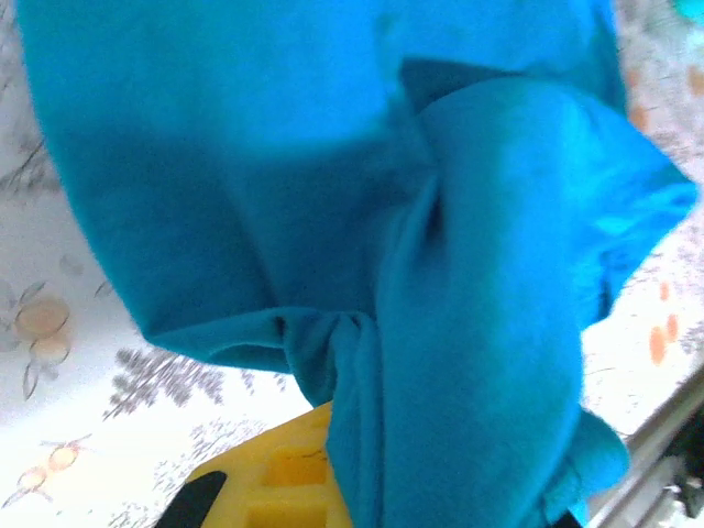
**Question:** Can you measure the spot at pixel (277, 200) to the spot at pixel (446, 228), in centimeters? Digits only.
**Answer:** 7

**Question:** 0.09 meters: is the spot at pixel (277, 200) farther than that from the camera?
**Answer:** Yes.

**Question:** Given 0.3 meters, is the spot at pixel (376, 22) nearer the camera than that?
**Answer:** Yes.

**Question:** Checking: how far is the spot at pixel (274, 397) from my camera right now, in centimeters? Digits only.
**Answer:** 17

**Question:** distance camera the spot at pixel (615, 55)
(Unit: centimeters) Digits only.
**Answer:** 33

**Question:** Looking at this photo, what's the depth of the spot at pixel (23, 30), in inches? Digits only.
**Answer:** 5

